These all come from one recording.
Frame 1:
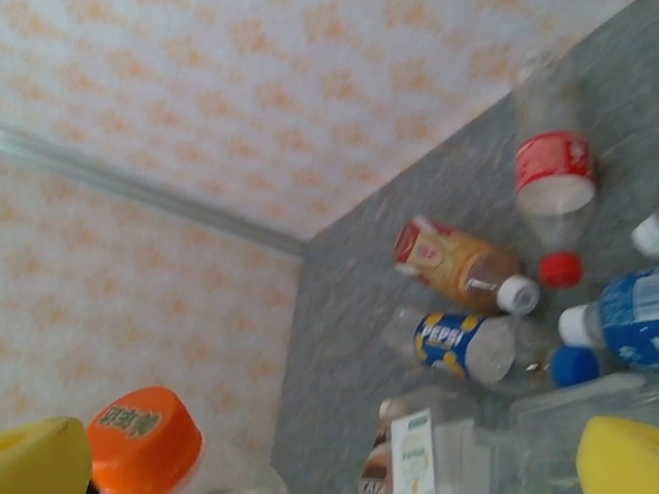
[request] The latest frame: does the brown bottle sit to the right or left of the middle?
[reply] Right
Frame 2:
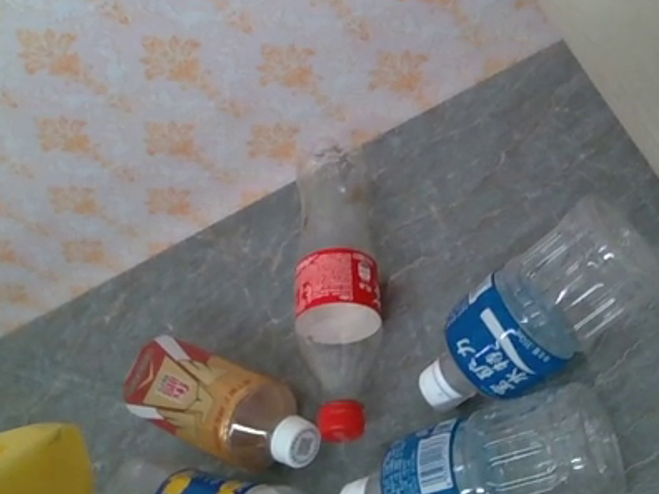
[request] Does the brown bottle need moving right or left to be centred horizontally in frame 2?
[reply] Right
